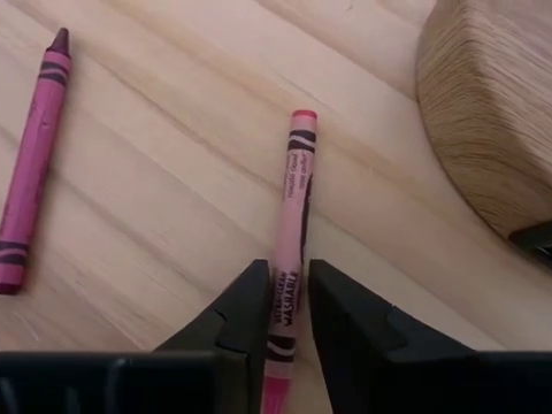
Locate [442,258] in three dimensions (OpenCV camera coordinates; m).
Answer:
(0.046, 0.014, 0.106)

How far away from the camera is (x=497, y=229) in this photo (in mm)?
106

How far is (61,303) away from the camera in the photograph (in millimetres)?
101

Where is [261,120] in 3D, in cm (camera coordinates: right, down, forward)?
(-0.5, -2.7, 11.5)

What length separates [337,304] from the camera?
0.08 metres

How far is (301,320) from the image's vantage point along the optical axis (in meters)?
0.10

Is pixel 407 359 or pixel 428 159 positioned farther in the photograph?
pixel 428 159

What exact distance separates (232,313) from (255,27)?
0.10 meters

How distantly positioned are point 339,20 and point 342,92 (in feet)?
0.09

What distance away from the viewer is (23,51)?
121 mm

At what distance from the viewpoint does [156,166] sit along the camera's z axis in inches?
4.38

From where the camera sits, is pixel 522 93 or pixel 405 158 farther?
pixel 405 158

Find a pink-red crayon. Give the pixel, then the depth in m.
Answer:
(293, 196), 0.108 m

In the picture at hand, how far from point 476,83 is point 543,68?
0.01m

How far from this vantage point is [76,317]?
0.328 ft

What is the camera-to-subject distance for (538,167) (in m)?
0.09

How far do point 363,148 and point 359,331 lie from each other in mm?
62

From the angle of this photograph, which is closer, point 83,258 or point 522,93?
point 522,93
